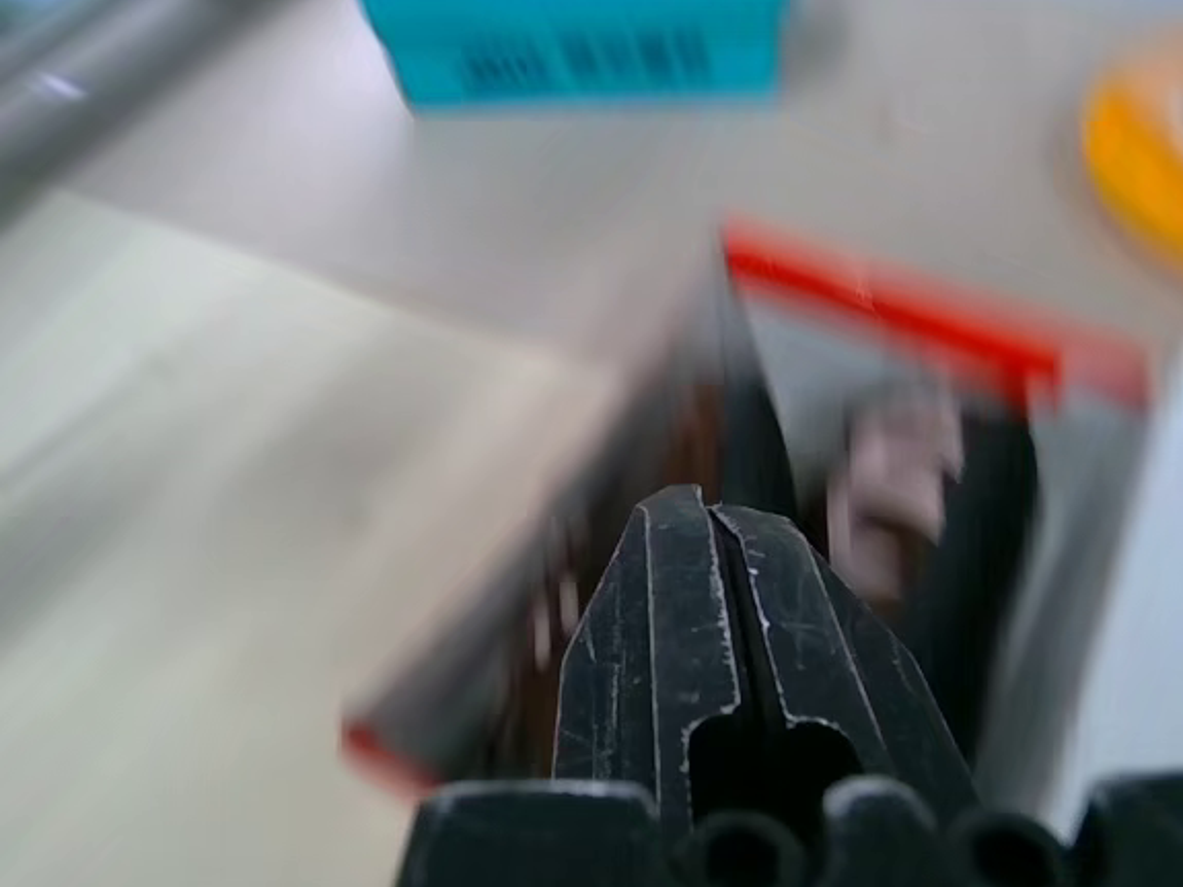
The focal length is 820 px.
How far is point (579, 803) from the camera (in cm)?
5.6
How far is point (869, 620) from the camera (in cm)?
7.2
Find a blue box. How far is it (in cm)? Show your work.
Location: (463, 46)
Edge pixels: (385, 48), (778, 48)
Size in the image = 778 − 385 = 393 px
True size ≈ 21.6 cm
Distance = focal length × true size ÷ size in the image = 820 × 21.6 ÷ 393 = 45.1 cm
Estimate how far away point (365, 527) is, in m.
0.319
